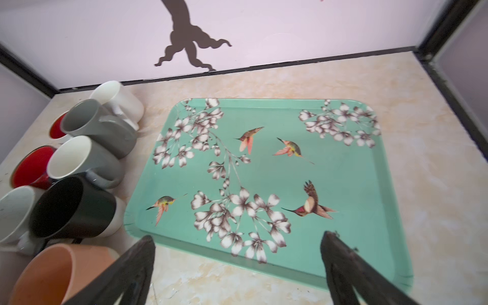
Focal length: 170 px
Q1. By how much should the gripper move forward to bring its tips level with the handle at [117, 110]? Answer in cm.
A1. 32.1 cm

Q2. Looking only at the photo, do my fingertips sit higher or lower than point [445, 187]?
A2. lower

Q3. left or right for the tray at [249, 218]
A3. right

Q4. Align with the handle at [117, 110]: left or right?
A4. left

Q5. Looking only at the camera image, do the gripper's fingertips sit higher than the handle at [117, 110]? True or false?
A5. false

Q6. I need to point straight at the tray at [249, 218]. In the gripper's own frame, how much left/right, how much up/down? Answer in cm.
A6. 1.9 cm right, 14.6 cm down

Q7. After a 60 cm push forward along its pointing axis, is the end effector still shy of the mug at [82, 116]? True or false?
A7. false

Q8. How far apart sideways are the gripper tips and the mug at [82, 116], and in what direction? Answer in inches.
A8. 13.3 in left

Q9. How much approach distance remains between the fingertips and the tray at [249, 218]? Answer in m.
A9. 0.149 m

